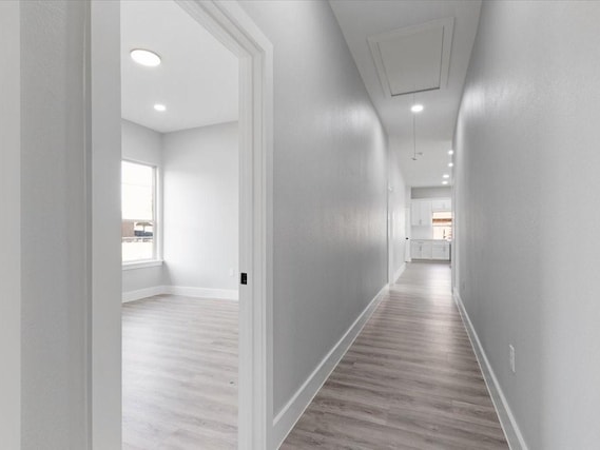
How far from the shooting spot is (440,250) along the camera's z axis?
12.0 meters

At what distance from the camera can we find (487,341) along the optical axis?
2.36m

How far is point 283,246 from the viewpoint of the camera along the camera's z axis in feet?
5.64

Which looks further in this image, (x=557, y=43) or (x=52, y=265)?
(x=557, y=43)

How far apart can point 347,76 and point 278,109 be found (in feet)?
5.89

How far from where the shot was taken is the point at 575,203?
3.06ft

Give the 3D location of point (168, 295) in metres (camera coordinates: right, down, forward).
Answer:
(-2.34, 1.26, 5.59)

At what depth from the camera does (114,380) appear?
31.1 inches

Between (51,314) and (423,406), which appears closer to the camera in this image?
(51,314)

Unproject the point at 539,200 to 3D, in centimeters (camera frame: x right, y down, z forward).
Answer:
(97, -10, 124)

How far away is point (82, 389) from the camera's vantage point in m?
0.74

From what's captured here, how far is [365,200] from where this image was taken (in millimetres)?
3980

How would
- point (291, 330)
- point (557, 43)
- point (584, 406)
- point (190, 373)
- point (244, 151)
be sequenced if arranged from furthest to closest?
point (190, 373) > point (291, 330) > point (244, 151) > point (557, 43) > point (584, 406)

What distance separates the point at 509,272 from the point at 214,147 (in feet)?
15.9

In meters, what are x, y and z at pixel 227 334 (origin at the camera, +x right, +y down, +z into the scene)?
(-0.81, 1.23, 3.50)

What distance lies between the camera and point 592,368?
0.83m

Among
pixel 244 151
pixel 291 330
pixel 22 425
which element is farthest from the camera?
pixel 291 330

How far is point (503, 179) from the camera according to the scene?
1.81m

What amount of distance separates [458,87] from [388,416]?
3.97m

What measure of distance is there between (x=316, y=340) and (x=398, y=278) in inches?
224

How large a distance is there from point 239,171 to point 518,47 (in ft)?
4.94

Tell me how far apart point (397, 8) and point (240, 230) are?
2.34 m

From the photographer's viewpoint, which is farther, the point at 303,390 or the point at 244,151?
the point at 303,390
